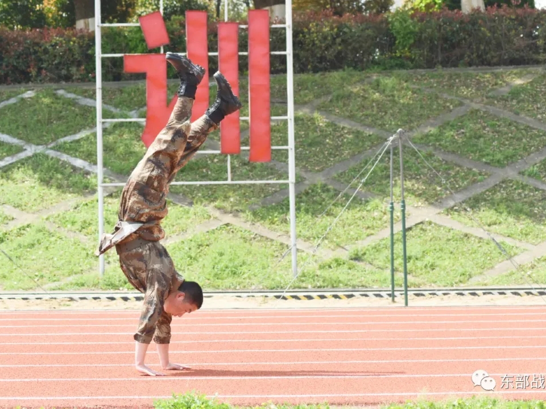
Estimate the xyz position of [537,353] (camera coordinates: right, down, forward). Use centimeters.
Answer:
(218, 123, 736)

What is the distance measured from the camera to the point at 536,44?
772 inches

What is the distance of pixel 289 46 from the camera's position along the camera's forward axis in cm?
1256

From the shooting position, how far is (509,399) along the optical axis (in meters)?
5.74

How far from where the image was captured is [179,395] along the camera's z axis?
5450 millimetres

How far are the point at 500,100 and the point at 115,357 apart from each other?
12675 millimetres

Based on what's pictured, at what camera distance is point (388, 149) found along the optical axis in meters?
16.7

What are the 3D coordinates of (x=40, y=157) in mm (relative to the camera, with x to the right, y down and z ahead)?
(-4362, -892, 16784)

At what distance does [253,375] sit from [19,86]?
14.3m

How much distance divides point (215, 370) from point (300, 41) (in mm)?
13562

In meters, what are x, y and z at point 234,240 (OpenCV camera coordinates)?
(-0.60, 0.56, 14.06)

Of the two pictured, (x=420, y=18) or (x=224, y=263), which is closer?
(x=224, y=263)

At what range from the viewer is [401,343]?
7.97 meters

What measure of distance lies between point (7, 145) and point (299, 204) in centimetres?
603

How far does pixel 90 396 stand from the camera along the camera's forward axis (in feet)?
19.3

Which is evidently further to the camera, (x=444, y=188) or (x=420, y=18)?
(x=420, y=18)

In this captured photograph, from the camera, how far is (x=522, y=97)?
18169 millimetres

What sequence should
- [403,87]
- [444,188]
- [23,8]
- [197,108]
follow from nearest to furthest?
[197,108]
[444,188]
[403,87]
[23,8]

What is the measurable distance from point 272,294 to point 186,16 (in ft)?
13.1

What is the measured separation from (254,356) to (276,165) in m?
9.24

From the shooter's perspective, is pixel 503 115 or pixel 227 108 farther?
pixel 503 115

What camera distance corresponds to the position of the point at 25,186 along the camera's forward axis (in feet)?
52.2

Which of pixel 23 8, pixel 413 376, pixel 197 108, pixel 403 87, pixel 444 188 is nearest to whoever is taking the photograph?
pixel 413 376
